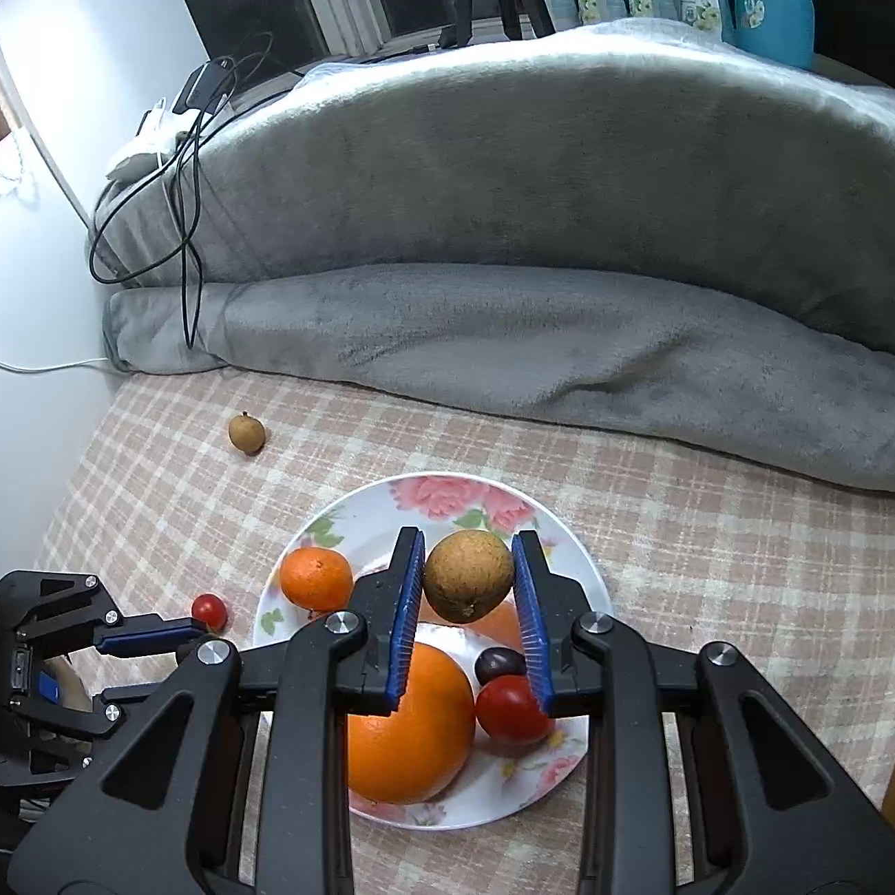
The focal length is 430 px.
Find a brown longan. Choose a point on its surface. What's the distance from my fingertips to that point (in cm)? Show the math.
Where the fingertips would meet: at (465, 551), depth ≈ 12.9 cm
Brown longan: at (468, 575), depth ≈ 10.6 cm
Forward = object depth − fingertip depth = 10.6 − 12.9 = -2.3 cm
Right of the fingertips ≈ 0.1 cm
Down from the fingertips ≈ 0.0 cm
Total distance = √(forward² + right² + down²) = √((-2.3)² + 0.1² + 0.0²) = 2.3 cm
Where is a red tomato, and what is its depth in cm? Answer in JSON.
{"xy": [511, 710], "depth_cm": 13.7}
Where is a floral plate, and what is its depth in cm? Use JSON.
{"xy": [570, 551], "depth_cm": 18.0}
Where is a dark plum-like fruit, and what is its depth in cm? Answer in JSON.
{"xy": [499, 661], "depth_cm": 16.7}
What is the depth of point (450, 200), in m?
0.213
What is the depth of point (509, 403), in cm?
25.4
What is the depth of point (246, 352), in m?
0.330
